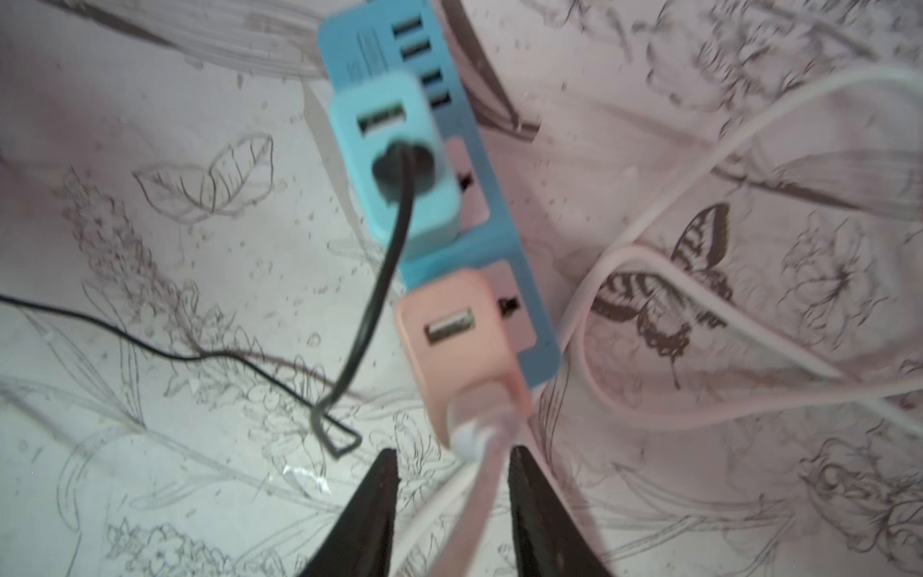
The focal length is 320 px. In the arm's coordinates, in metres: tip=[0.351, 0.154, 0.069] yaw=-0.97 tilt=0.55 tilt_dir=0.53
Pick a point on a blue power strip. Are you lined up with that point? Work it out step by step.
Blue power strip: pixel (382, 37)
Spot straight below the gripper: (455, 467)
Error right in the image ~ -0.030 m
Error up in the image ~ 0.144 m
Image right, in the arm's axes = (cos(yaw), sin(yaw)) = (cos(-0.97), sin(-0.97)) = (0.565, -0.825)
Image up, in the arm's axes = (-sin(yaw), cos(yaw)) = (0.825, 0.565)
Move = error right * image right + error up * image up = -0.030 * (0.565, -0.825) + 0.144 * (0.825, 0.565) = (0.102, 0.106) m
Target = tip + move = (0.351, 0.154) + (0.102, 0.106) = (0.453, 0.260) m
Length of the move = sqrt(0.102**2 + 0.106**2) = 0.147 m
Lined up (within 0.02 m)? 0.147 >= 0.02, so no
